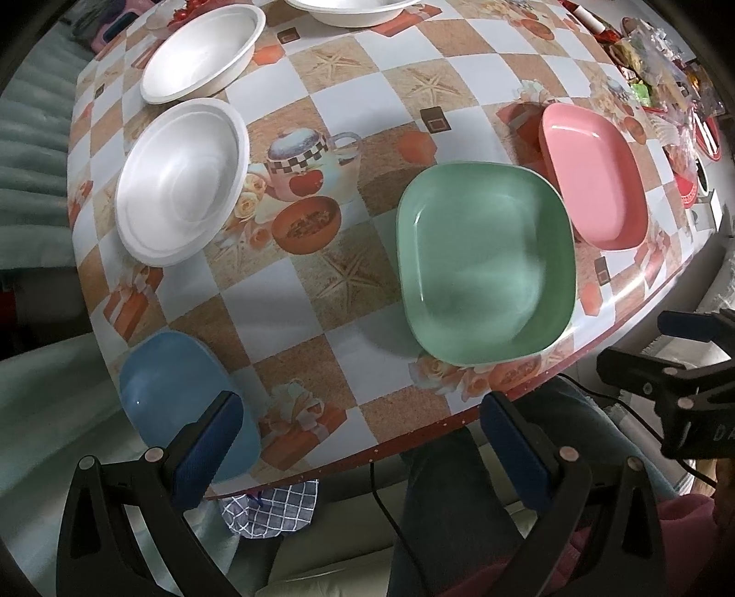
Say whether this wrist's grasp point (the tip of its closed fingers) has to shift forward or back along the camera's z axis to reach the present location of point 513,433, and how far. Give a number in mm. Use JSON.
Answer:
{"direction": "back", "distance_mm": 56}

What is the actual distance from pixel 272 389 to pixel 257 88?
252 millimetres

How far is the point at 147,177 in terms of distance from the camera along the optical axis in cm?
16.1

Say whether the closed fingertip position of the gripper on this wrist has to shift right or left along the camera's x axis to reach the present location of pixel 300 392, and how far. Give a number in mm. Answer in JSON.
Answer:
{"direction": "left", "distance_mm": 45}

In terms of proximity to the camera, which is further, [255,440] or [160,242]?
[255,440]

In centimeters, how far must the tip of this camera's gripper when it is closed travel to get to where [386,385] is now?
7.9

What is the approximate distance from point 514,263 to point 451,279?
5.6 centimetres

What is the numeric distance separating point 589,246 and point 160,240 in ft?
1.197

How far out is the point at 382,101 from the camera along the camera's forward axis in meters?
0.173

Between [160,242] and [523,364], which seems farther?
[523,364]

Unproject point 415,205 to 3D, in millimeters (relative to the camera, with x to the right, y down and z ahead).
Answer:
(39, -76, 185)

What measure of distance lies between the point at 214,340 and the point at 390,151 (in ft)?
0.647

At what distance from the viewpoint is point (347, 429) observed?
210 millimetres

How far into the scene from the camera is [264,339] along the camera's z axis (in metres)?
0.202

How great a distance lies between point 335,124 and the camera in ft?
0.581

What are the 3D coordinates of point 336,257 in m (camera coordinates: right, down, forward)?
(-0.017, -0.039, 0.192)

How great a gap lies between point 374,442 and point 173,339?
0.602ft

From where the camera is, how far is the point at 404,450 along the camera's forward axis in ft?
0.702

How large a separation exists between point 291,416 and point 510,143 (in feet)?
0.936

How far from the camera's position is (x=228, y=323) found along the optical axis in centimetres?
20.1

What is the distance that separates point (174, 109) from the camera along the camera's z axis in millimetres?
134

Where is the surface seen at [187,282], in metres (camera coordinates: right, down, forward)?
(-0.139, -0.026, 0.197)

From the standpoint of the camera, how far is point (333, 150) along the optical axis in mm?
181

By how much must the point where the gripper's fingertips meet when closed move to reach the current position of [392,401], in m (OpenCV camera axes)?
(0.025, 0.031, 0.076)
